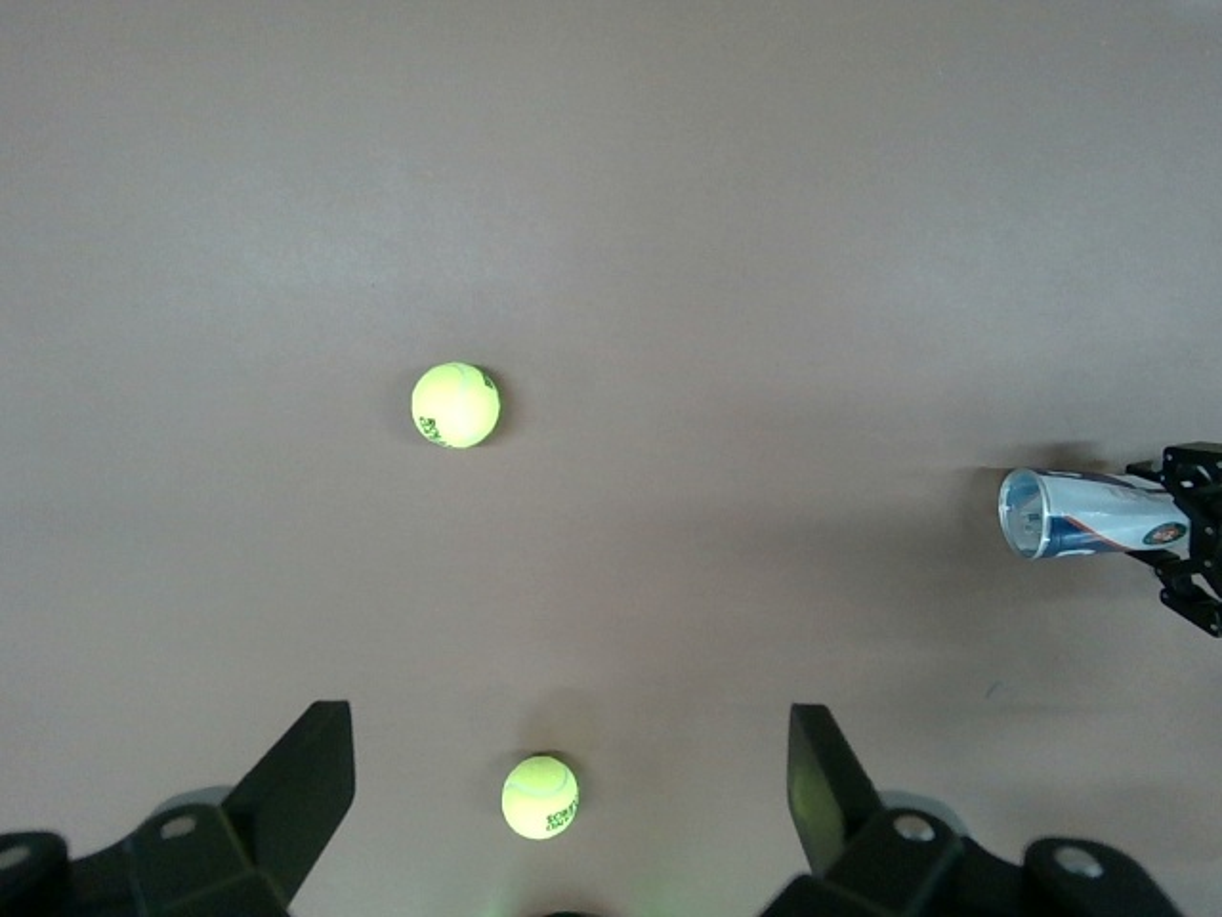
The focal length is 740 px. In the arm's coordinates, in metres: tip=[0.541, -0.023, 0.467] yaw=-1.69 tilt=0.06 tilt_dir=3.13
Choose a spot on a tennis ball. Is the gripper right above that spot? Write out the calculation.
Tennis ball: at (455, 400)
Going straight down, the gripper lands at: (601, 457)
Gap right in the picture ≈ -0.110 m
Gap up in the picture ≈ 0.054 m
Picture right, in the arm's axes = (cos(yaw), sin(yaw)) = (cos(-1.69), sin(-1.69)) = (-0.119, -0.993)
Picture up, in the arm's axes = (-sin(yaw), cos(yaw)) = (0.993, -0.119)
Move = gap right × picture right + gap up × picture up = -0.110 × (-0.119, -0.993) + 0.054 × (0.993, -0.119) = (0.067, 0.103) m
Target = tip + move = (0.541, -0.023) + (0.067, 0.103) = (0.608, 0.080) m
Distance to move = √(0.067² + 0.103²) = 0.123 m
Lined up (within 0.02 m)? 0.123 ≥ 0.02, so no
